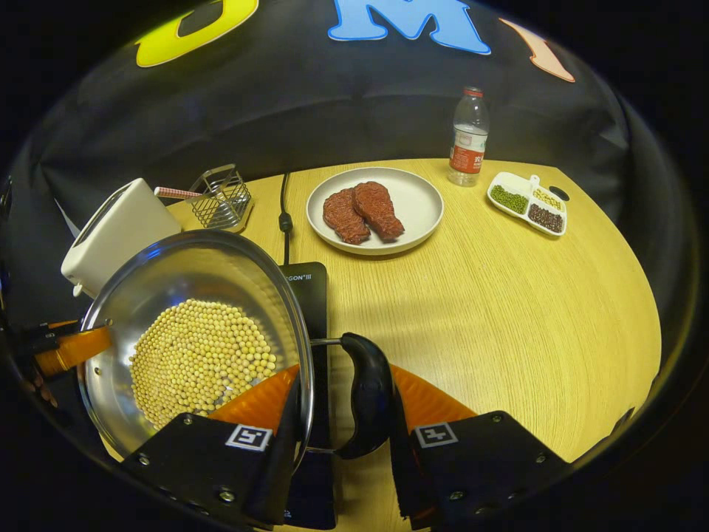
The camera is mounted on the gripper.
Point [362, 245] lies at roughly 0.332 meters from the camera.
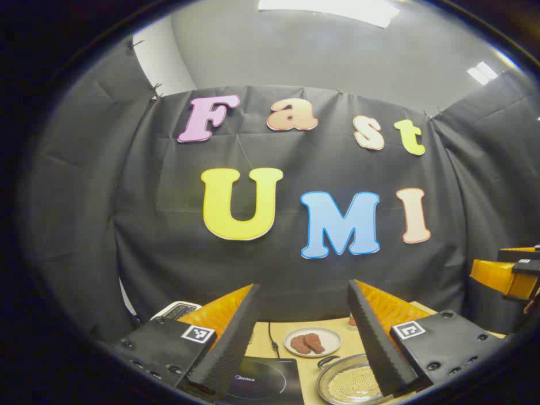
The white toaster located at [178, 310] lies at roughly 0.472 meters from the camera.
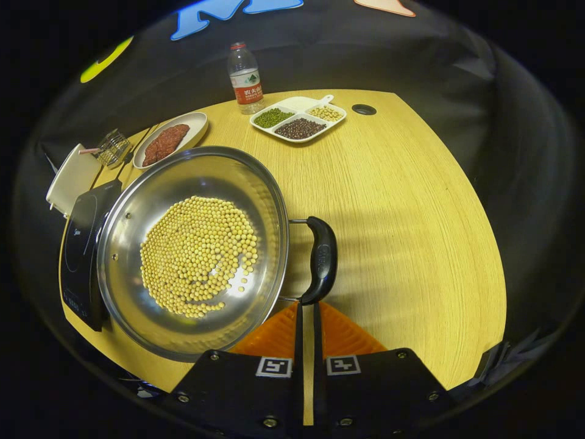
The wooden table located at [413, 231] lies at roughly 0.204 meters from the camera.
